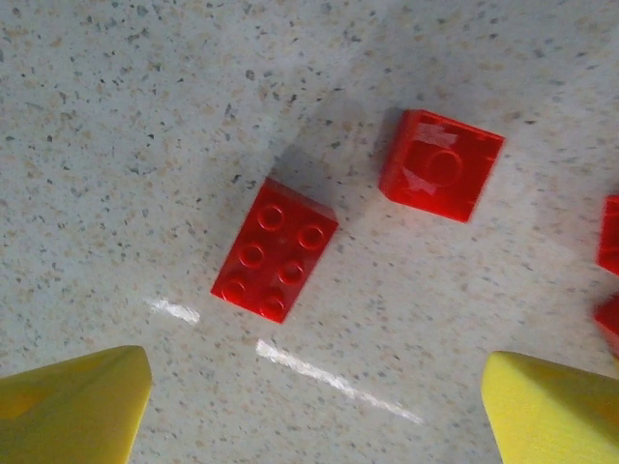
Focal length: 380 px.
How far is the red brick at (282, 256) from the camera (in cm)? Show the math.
Physical size ≈ 3.1 cm
Edges: (238, 234), (311, 271)
Apparent size = √((311 - 238)² + (271 - 234)²) = 82 px
Distance from the camera = focal length · physical size / apparent size = 380 · 3.1 / 82 = 14.4 cm
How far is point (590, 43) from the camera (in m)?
0.139
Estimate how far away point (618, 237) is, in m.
0.158
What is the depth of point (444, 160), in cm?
12.8
